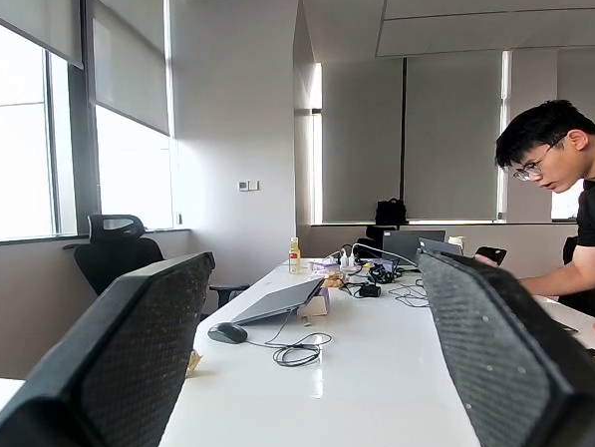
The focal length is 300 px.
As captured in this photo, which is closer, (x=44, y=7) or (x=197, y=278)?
(x=197, y=278)

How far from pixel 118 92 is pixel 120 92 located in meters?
0.01

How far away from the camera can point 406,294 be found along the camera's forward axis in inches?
44.54

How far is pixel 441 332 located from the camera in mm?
80

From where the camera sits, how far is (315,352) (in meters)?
0.67

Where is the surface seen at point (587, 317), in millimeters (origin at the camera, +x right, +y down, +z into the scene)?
(840, 273, 831)

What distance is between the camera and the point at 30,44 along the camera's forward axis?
59.37 inches

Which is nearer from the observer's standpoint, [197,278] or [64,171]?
[197,278]

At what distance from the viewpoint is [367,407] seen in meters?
0.47

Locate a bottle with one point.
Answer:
[295,254]

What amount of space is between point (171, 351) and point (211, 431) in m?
0.45

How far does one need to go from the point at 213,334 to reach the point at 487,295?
2.516 ft

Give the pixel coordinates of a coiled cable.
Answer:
[296,355]

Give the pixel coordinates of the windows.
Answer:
(27, 159)

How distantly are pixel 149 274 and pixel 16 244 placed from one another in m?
1.54

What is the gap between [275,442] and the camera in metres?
0.40

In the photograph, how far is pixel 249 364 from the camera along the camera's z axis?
2.027ft

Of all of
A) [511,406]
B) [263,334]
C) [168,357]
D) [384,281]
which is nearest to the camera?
[511,406]

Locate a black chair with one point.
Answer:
[117, 252]

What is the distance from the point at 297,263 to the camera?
60.90 inches

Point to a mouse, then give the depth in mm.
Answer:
[228,332], 730 mm

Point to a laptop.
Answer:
(276,301)

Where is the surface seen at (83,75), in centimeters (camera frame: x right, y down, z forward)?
(-115.8, -79.8, 172.0)
